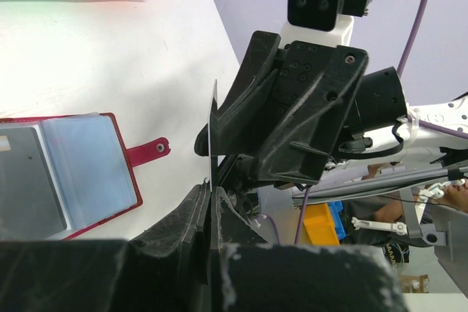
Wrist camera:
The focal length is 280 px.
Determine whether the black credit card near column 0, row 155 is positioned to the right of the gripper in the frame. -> no
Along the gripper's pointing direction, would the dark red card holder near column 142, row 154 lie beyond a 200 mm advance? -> no
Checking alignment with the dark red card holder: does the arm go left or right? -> left
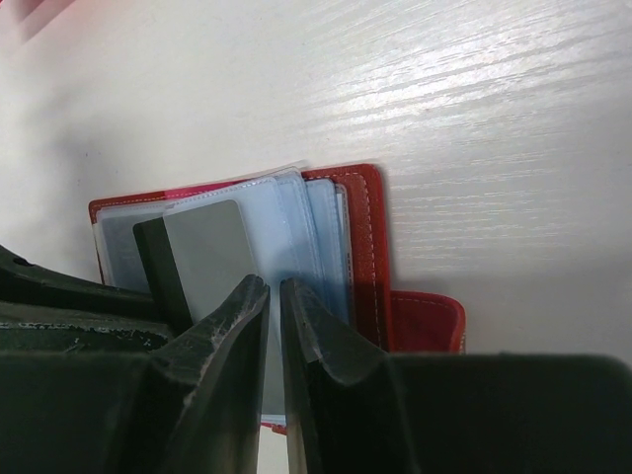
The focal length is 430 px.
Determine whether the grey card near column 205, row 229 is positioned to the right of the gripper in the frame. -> no
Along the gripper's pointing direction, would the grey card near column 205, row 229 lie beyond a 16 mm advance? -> yes
